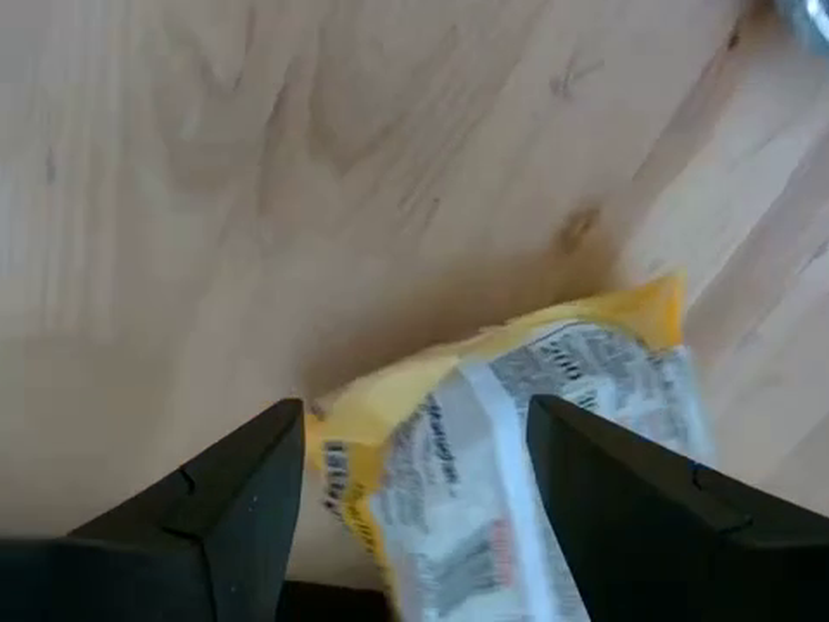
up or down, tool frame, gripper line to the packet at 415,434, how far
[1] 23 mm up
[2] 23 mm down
[2]
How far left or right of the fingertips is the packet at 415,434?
4 mm right.
